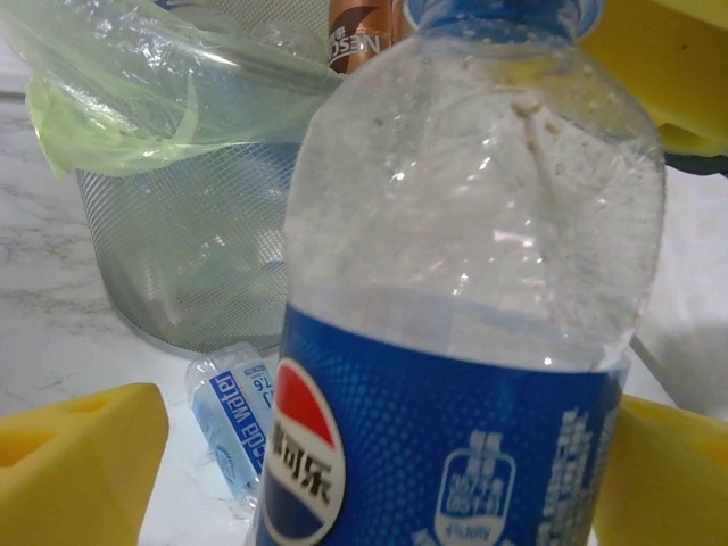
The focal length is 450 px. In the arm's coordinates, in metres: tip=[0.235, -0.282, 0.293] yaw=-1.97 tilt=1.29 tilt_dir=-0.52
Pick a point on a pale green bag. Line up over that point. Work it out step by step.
Pale green bag: at (104, 102)
Going straight down, the gripper lands at: (367, 409)
Gap right in the image ~ -0.108 m
Gap up in the image ~ 0.143 m
Image right, in the arm's axes = (cos(yaw), sin(yaw)) = (cos(-1.97), sin(-1.97)) = (-0.389, -0.921)
Image up, in the arm's axes = (-sin(yaw), cos(yaw)) = (0.921, -0.389)
Move = gap right * image right + gap up * image up = -0.108 * (-0.389, -0.921) + 0.143 * (0.921, -0.389) = (0.174, 0.044) m
Target = tip + move = (0.235, -0.282) + (0.174, 0.044) = (0.409, -0.238) m
Distance to move = sqrt(0.174**2 + 0.044**2) = 0.179 m
Lined up to begin with (within 0.02 m)? 0.179 >= 0.02, so no
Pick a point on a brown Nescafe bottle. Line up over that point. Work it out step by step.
Brown Nescafe bottle: at (358, 34)
Going straight down, the gripper lands at: (367, 409)
Gap right in the image ~ 0.000 m
Gap up in the image ~ 0.277 m
Image right, in the arm's axes = (cos(yaw), sin(yaw)) = (cos(-1.97), sin(-1.97)) = (-0.389, -0.921)
Image up, in the arm's axes = (-sin(yaw), cos(yaw)) = (0.921, -0.389)
Move = gap right * image right + gap up * image up = 0.000 * (-0.389, -0.921) + 0.277 * (0.921, -0.389) = (0.255, -0.108) m
Target = tip + move = (0.235, -0.282) + (0.255, -0.108) = (0.490, -0.390) m
Distance to move = sqrt(0.255**2 + (-0.108)**2) = 0.277 m
Lined up to begin with (within 0.02 m)? 0.277 >= 0.02, so no
